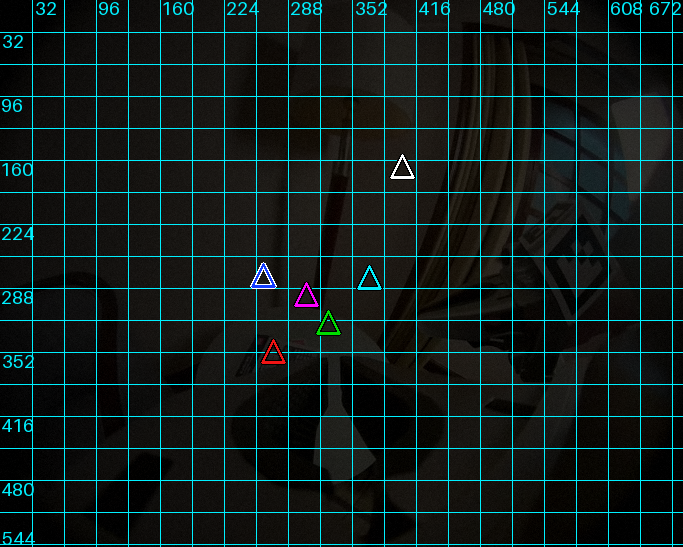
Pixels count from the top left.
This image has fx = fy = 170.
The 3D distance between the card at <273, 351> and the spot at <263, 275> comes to 54.1 cm.
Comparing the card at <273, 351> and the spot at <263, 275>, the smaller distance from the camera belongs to the card at <273, 351>.
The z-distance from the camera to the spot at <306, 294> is 118.9 cm.
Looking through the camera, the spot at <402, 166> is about 70.1 cm away.
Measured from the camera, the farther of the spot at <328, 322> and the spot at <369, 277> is the spot at <369, 277>.
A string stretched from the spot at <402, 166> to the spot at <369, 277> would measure 60.6 cm.
